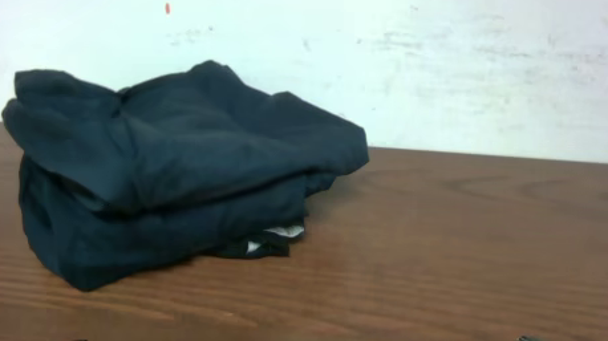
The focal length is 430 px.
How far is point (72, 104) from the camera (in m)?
0.411
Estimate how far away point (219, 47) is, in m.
0.557
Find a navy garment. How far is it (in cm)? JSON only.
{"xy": [175, 163], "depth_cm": 29.4}
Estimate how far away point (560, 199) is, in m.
0.515
